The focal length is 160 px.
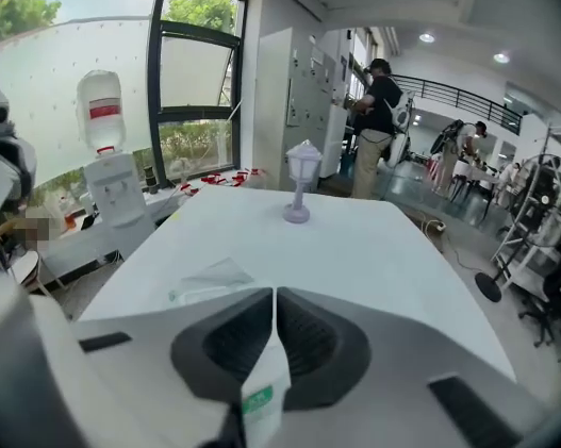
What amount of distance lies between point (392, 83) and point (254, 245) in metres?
1.772

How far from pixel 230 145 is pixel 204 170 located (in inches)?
18.22

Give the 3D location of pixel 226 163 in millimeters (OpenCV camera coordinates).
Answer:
(-696, -771, 1891)

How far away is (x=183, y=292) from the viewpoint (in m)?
0.181

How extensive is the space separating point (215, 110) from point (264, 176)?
0.899m

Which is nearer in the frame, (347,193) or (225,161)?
(225,161)

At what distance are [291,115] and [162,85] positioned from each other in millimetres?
1238

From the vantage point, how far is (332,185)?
237.2 centimetres

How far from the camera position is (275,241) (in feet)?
1.108

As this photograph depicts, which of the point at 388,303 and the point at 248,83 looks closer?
the point at 388,303

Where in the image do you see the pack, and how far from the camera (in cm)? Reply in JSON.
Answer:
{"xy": [207, 281], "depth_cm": 20.0}

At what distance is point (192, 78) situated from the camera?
107.2cm

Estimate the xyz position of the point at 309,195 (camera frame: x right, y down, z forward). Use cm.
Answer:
(10.0, -9.8, 54.1)

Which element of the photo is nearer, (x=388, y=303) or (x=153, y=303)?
(x=153, y=303)

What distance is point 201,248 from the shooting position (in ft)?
0.970

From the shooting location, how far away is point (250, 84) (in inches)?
50.79

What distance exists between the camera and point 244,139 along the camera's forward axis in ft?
5.549

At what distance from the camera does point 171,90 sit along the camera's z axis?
1.005m
